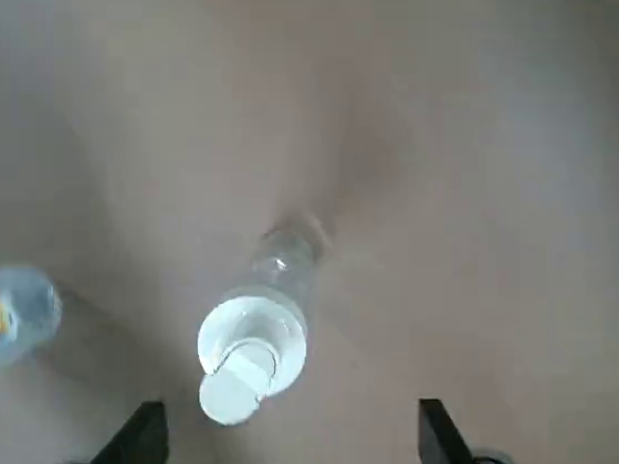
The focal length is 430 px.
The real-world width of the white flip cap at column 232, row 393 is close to 3 centimetres.
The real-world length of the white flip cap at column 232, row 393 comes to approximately 4 centimetres.
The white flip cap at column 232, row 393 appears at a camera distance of 20 centimetres.
